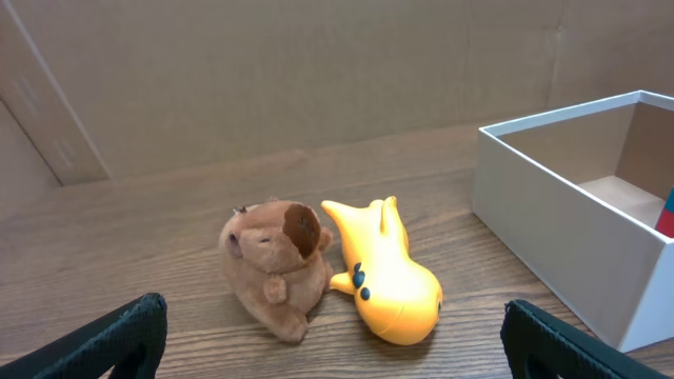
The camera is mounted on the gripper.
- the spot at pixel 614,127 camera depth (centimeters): 37
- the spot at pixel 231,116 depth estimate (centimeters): 58
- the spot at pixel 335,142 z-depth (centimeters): 61
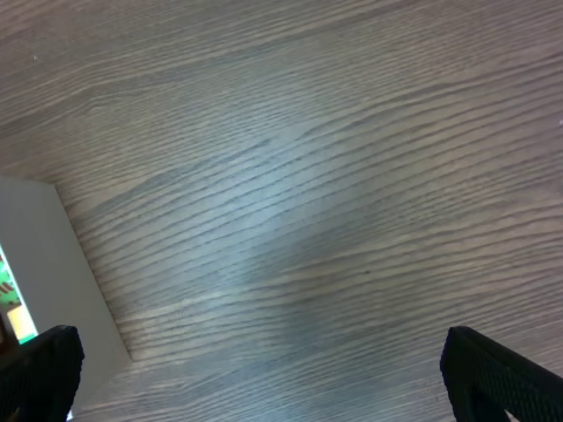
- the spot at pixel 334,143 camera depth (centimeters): 35
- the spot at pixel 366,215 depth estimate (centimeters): 35
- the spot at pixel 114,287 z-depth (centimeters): 35
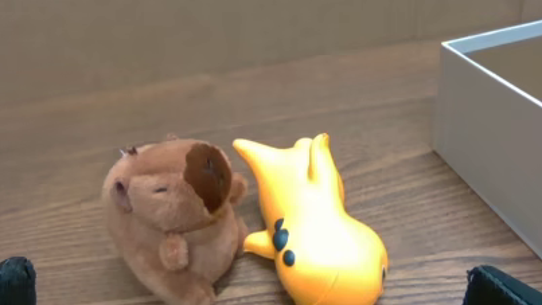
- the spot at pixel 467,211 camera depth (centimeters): 33
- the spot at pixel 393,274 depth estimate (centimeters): 29
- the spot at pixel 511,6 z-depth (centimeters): 59
